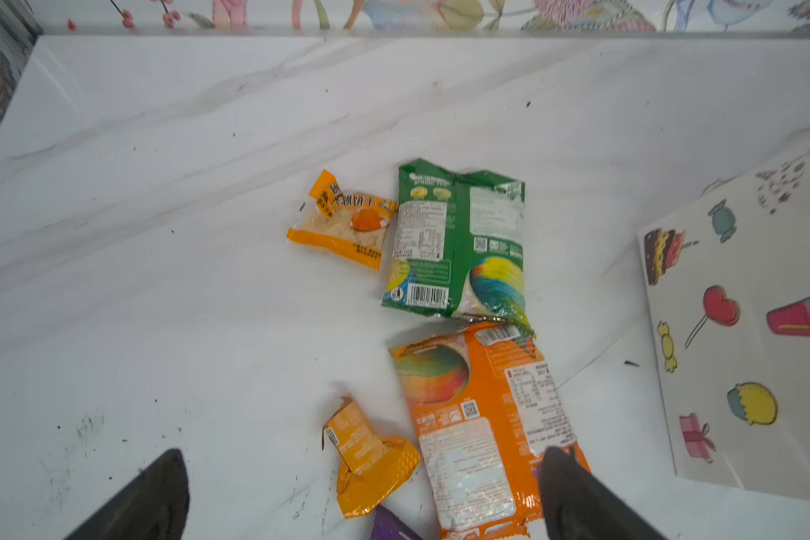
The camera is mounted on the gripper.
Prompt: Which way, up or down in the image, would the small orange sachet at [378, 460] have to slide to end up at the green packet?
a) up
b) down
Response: a) up

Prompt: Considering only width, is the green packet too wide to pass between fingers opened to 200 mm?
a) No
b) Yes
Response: a) No

